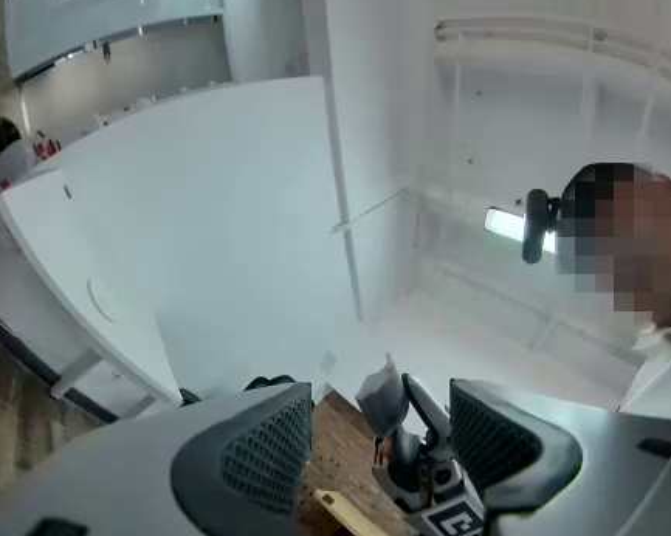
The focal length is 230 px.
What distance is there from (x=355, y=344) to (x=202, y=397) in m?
1.568

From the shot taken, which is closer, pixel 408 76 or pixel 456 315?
pixel 408 76

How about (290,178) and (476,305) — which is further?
(476,305)

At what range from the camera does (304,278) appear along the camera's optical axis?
185.1 cm

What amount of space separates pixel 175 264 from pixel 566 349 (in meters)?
3.387

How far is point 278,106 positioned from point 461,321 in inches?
108.09

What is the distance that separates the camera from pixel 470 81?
159.1 cm

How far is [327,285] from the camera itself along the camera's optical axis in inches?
81.52

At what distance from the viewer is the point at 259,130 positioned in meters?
1.187

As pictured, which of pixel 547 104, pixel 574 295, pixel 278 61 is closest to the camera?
pixel 547 104

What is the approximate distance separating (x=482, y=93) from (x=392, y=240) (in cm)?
171.3

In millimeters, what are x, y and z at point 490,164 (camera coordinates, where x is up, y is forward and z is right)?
(1022, 1835, 1465)

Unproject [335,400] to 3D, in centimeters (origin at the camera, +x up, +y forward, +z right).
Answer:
(-140.9, 232.8, -3.9)

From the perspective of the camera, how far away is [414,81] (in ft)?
5.341

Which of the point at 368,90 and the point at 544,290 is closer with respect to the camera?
the point at 368,90

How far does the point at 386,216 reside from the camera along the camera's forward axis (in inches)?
83.85

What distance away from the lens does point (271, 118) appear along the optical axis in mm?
1196

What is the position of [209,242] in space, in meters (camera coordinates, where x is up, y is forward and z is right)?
(0.138, 1.267, -0.700)

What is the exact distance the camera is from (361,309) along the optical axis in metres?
2.441

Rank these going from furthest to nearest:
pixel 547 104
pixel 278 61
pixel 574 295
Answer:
pixel 278 61 > pixel 574 295 > pixel 547 104

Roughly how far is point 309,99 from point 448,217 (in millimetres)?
1767

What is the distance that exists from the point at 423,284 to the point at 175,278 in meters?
2.632

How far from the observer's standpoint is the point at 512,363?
6.381ft
